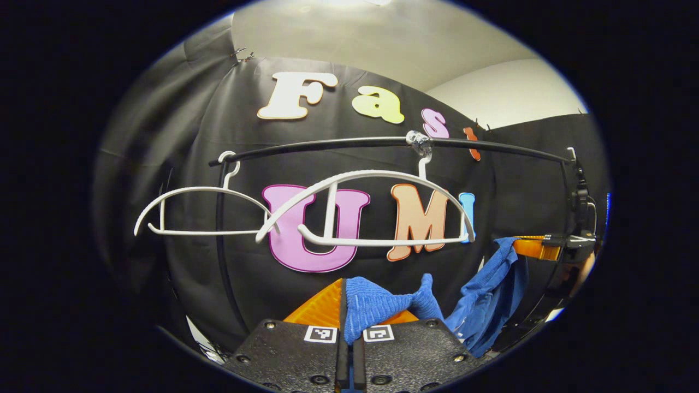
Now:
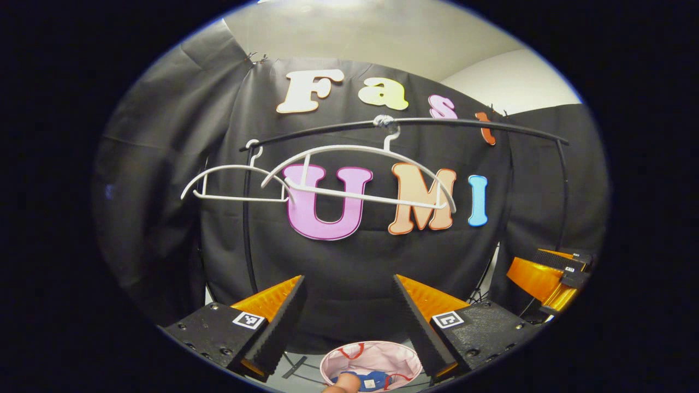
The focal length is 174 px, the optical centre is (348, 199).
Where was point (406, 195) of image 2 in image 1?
[404, 219]
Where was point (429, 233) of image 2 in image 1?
[424, 255]
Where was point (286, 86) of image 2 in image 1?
[271, 88]
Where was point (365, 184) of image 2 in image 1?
[361, 209]
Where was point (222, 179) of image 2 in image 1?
[187, 201]
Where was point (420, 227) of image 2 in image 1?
[417, 250]
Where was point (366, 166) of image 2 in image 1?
[363, 188]
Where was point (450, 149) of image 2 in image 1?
[442, 166]
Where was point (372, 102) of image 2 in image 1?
[367, 113]
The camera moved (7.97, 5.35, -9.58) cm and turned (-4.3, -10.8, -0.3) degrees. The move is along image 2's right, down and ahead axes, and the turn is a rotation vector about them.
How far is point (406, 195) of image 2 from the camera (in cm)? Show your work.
Match in image 1: (404, 219)
Lens distortion: small
With the camera's turn undone = (404, 219) rotated by (4.3, 10.8, 0.3) degrees = (442, 207)
Shift in x = 442 - 406 = 36 px
Pixels from centre = 442 - 348 = 94 px
Depth = (focal length * move right - pixels from centre * move ahead) / shift = (174 * 7.97 - 94 * (-9.58)) / 36 = (1386.78 - (-900.52)) / 36 = 2287.3 / 36 = 63.5 cm
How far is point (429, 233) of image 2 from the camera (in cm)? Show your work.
Match in image 1: (424, 255)
Lens distortion: too large to triangulate
Depth: about 68.1 cm
